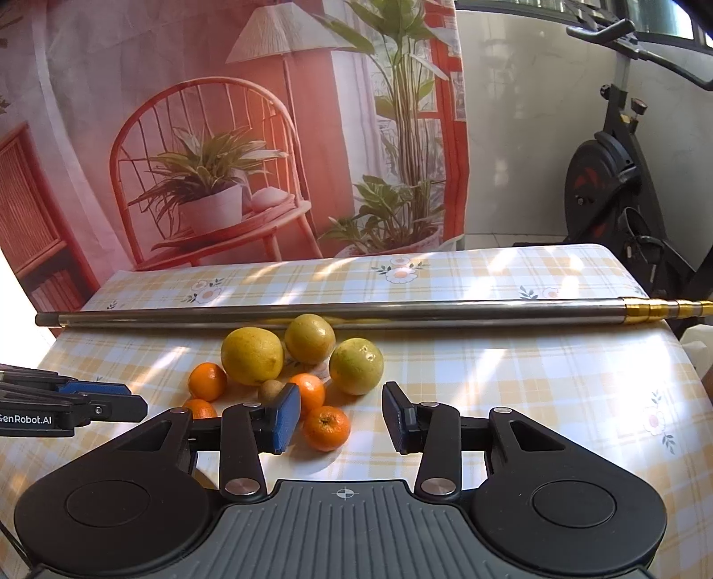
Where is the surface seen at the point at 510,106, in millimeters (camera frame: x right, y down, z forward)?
(650, -794, 985)

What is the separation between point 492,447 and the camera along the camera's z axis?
0.077 metres

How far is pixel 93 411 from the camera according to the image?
160 mm

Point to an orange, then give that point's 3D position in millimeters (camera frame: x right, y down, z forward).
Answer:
(326,428), at (-11, 87, 238)

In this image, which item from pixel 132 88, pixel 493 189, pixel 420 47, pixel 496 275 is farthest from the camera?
pixel 493 189

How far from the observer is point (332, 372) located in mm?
278

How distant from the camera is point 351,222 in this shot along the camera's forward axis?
0.843 metres

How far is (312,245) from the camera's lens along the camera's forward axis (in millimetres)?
822

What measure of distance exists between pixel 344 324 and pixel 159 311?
0.249 metres

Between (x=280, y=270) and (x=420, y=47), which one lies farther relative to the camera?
(x=420, y=47)

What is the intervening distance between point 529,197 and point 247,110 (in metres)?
1.187

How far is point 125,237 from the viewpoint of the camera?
1.984 feet

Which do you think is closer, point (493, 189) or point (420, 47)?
point (420, 47)

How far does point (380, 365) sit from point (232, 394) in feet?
0.484

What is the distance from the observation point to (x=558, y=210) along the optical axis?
119.0 centimetres

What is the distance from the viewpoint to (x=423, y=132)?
0.761m

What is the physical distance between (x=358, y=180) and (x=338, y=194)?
61 mm

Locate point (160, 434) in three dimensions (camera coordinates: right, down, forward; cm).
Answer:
(-4.9, 3.3, 7.6)
